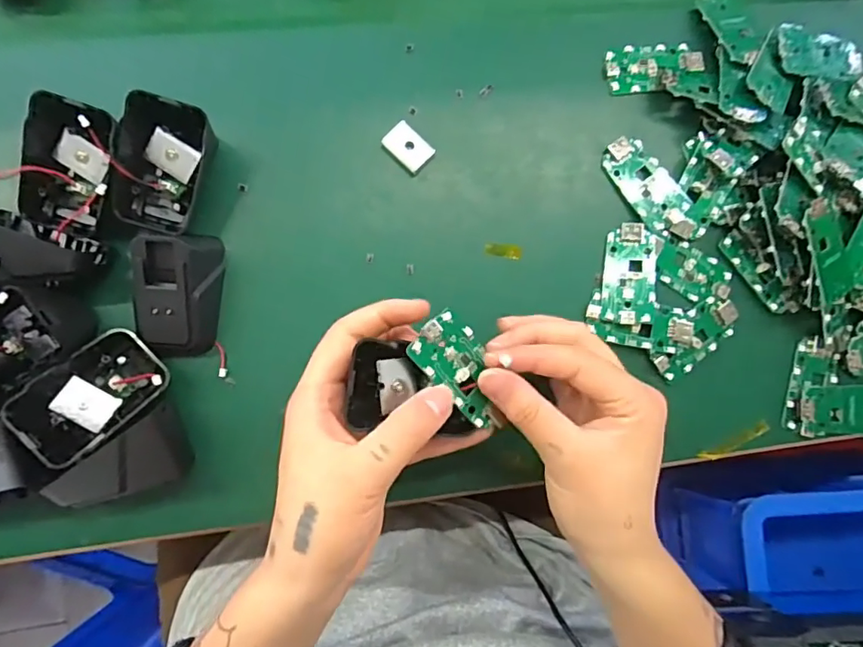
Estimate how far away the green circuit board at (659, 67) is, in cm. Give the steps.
Edges: (603, 74), (711, 74)
Real span: about 7.1 cm
Span in the image = 711 - 603 = 108 px
Focal length: about 530 px
Distance = focal length * real span / span in the image = 530 * 7.1 / 108 = 34.8 cm
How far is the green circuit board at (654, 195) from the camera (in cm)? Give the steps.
Edges: (612, 142), (694, 240)
Real span: about 8.2 cm
Span in the image = sqrt((694 - 612)^2 + (240 - 142)^2) = 128 px
Distance = focal length * real span / span in the image = 530 * 8.2 / 128 = 34.0 cm
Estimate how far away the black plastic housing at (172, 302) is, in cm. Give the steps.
Edges: (178, 235), (178, 357)
Real span: about 6.8 cm
Span in the image = 357 - 235 = 122 px
Distance = focal length * real span / span in the image = 530 * 6.8 / 122 = 29.5 cm
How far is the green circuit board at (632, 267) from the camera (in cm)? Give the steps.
Edges: (630, 222), (627, 325)
Real span: about 6.4 cm
Span in the image = sqrt((630 - 627)^2 + (325 - 222)^2) = 103 px
Distance = focal length * real span / span in the image = 530 * 6.4 / 103 = 32.9 cm
